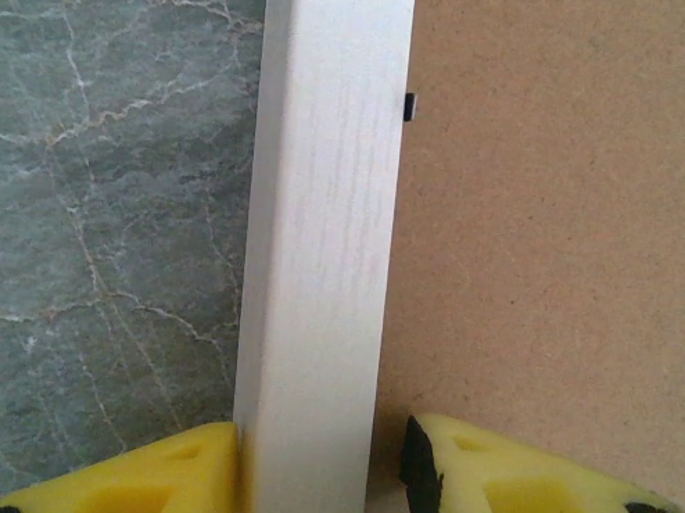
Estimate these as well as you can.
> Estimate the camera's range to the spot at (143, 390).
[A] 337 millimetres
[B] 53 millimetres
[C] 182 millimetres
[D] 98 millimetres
[D]
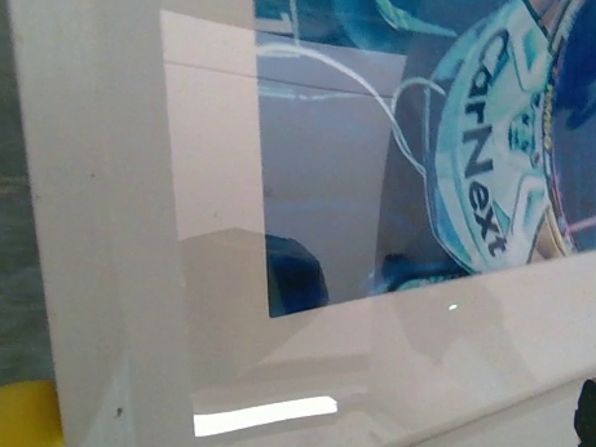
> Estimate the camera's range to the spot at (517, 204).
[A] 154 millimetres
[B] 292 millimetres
[A]
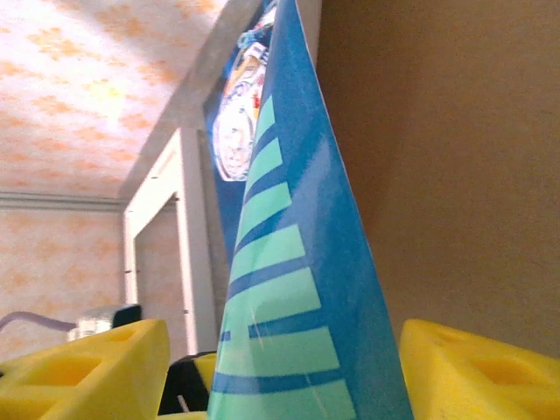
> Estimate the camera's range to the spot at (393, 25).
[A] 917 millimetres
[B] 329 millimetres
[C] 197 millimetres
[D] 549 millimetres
[C]
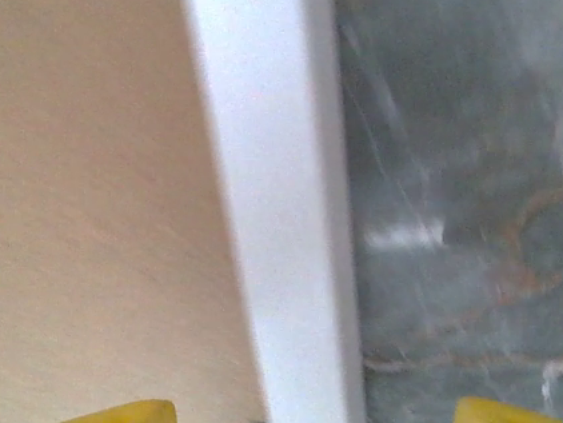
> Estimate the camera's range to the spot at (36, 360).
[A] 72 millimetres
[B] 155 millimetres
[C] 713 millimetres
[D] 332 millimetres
[B]
